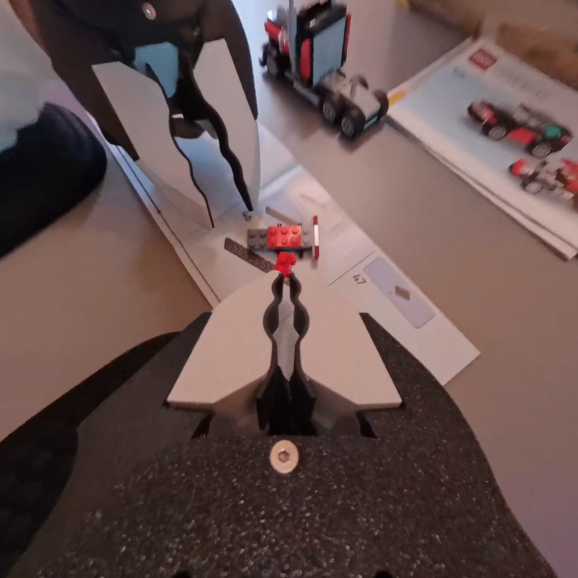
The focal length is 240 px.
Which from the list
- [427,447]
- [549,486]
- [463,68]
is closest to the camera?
[427,447]

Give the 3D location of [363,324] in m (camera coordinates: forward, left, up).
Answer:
(0.091, -0.028, -0.013)

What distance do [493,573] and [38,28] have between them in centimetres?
21.8

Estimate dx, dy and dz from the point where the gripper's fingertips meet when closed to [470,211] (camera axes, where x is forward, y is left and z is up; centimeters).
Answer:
(4.1, -14.0, 5.1)

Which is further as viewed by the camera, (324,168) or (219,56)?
(324,168)

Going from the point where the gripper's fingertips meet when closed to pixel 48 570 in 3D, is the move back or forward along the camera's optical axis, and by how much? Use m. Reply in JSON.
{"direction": "back", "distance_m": 0.108}

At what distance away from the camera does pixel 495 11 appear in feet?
0.69

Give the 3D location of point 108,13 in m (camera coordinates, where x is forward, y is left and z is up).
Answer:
(0.110, 0.082, 0.125)

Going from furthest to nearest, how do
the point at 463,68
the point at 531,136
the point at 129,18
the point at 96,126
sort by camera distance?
the point at 96,126
the point at 463,68
the point at 531,136
the point at 129,18

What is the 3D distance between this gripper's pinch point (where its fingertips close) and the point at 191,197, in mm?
77

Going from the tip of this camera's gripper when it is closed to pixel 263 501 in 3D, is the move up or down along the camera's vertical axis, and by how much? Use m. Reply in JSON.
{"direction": "down", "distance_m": 0.047}

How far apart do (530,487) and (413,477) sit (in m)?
0.16

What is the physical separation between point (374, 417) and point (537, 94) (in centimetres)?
31.2

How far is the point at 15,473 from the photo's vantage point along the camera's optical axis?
0.460ft

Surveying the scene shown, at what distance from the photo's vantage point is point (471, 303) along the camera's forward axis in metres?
0.17

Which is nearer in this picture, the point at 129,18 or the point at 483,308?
the point at 129,18

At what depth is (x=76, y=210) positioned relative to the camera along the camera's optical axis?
0.707ft

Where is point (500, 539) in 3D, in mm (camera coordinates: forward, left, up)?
(43, -38, -44)

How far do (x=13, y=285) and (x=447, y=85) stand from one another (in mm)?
410

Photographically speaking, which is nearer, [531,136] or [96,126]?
[531,136]

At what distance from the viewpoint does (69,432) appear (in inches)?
5.68

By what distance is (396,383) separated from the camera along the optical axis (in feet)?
0.23

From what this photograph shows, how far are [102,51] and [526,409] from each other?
298mm

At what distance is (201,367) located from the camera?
0.240 feet

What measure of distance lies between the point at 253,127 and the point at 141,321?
0.518ft

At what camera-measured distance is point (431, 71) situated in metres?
0.23

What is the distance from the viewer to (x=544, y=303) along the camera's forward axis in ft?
0.53
